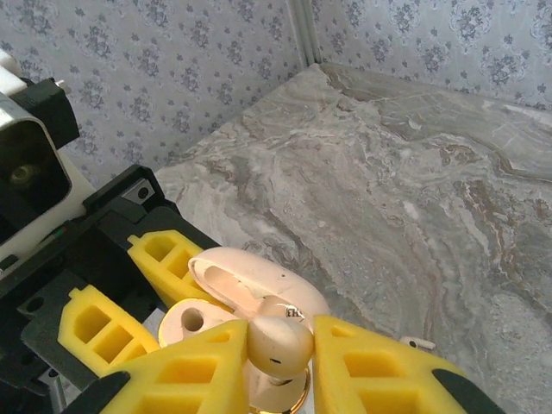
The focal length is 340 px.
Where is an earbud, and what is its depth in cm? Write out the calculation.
Position in the image: (278, 341)
Opposite edges: (280, 316), (280, 379)
Size in pixels = 379 - 316 = 63 px
True size: about 1.5 cm
Distance = focal length * true size / size in pixels = 340 * 1.5 / 63 = 8.1 cm
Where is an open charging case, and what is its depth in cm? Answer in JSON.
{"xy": [259, 285], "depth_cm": 10.2}
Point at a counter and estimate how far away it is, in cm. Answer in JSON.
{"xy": [414, 198], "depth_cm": 43.6}
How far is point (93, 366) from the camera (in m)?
0.107
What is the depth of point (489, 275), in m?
0.343
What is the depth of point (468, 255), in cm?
36.3
